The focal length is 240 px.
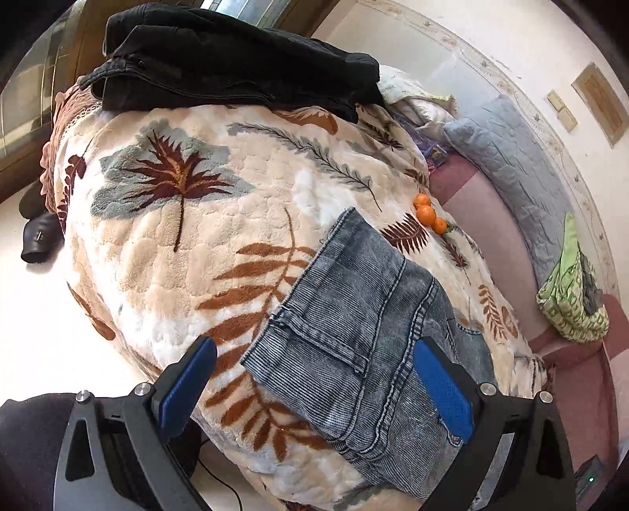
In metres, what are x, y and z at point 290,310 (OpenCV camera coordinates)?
(-0.013, 0.024, 0.142)

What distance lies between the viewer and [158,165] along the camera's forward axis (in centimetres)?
15.8

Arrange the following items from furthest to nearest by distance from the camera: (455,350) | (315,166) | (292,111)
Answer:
(292,111), (315,166), (455,350)

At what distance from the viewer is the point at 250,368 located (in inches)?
4.20

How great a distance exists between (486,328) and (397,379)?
36.3cm

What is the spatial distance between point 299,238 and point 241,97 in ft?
0.811

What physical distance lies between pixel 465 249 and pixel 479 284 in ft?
0.339

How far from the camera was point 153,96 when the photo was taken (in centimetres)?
17.1

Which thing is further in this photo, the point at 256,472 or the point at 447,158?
the point at 447,158

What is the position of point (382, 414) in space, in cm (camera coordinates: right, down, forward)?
(4.2, 8.7, 12.3)

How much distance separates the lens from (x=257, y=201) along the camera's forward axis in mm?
196

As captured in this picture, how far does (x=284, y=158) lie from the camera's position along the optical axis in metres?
0.255

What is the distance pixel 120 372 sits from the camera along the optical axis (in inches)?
8.17

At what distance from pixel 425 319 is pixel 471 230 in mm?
600

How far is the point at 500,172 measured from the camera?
1.685 feet

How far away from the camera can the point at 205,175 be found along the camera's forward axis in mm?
179

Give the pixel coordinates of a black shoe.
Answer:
(39, 239)

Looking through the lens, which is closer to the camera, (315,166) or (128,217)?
(128,217)
